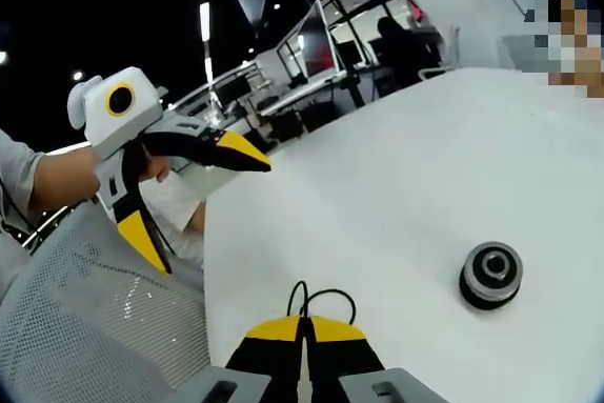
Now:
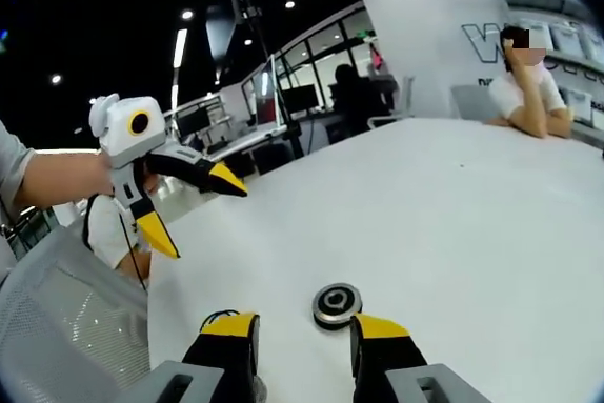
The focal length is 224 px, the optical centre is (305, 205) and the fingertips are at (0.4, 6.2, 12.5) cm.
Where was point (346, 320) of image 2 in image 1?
[510, 294]
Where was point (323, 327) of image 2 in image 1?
[474, 306]
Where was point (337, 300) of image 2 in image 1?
[498, 266]
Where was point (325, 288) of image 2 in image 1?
[478, 249]
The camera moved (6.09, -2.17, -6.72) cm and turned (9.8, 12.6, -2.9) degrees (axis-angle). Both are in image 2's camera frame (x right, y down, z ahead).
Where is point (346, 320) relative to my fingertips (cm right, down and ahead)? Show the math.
Match in image 1: (510, 294)
Lens distortion: too large to triangulate
Depth by eye ≈ 15.6 cm
Right of the camera ≈ 3.2 cm
Down from the camera ≈ 9.0 cm
From the fingertips = (right, down, depth) − fingertips = (3.2, 9.0, 15.6) − (0.4, 6.2, 12.5) = (2.8, 2.8, 3.1) cm
If I closed now, would that point be between the fingertips? no
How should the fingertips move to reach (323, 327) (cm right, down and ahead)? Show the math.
Match in image 1: (474, 306)
Lens distortion: too large to triangulate
Depth by eye ≈ 16.7 cm
Right of the camera ≈ 1.5 cm
Down from the camera ≈ 10.3 cm
From the fingertips = (right, down, depth) − fingertips = (1.5, 10.3, 16.7) − (0.4, 6.2, 12.5) = (1.1, 4.1, 4.2) cm
If I closed now, would that point be between the fingertips? no
